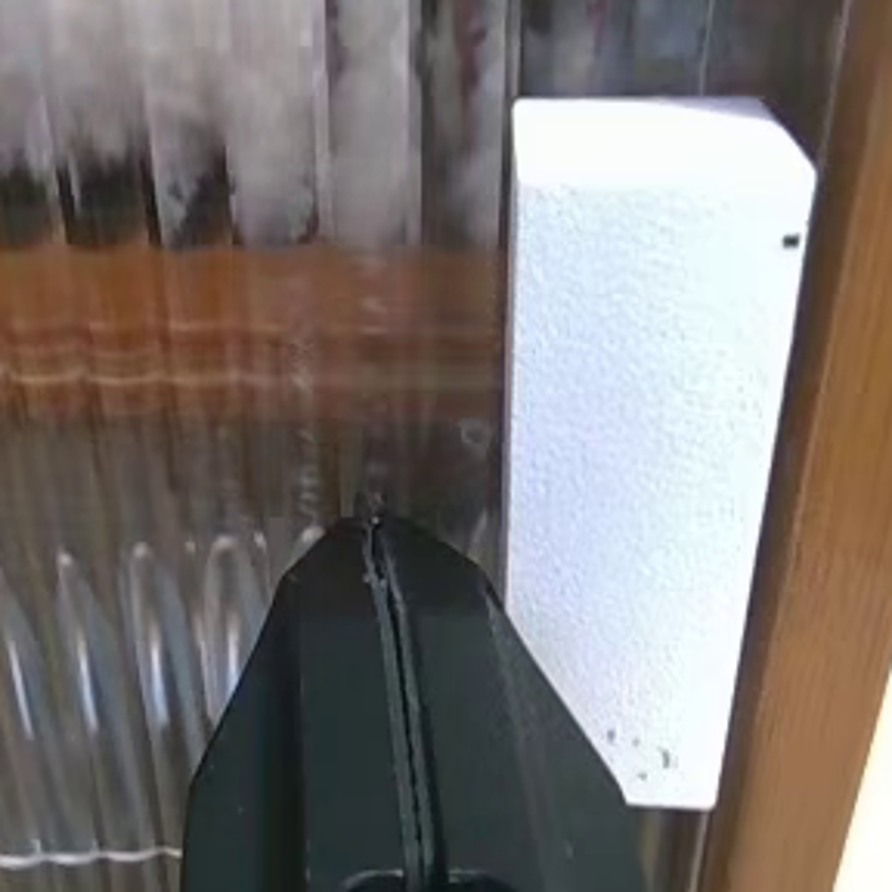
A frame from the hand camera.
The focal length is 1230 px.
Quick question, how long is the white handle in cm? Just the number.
5.7
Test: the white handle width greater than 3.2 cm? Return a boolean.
false
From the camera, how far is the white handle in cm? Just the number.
8.6
